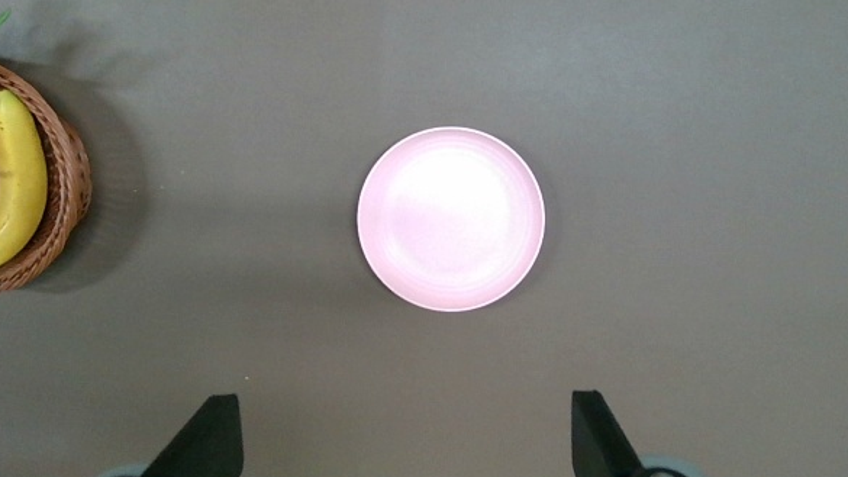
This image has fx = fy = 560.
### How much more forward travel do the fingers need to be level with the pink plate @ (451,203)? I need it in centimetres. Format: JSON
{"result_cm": 44}

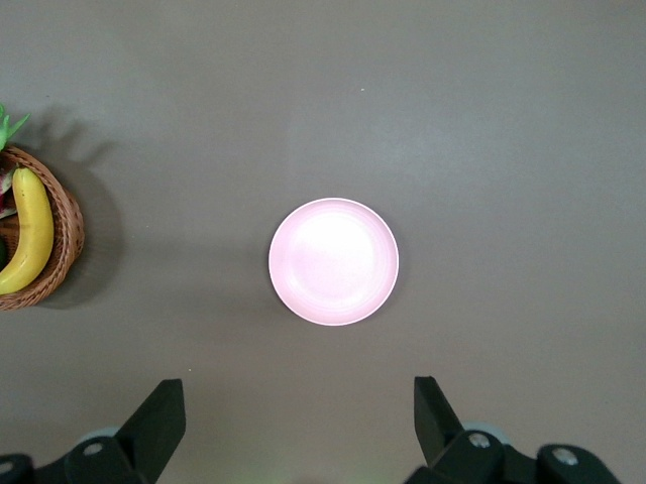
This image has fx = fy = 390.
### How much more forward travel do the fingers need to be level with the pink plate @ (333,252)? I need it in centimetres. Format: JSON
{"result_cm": 44}

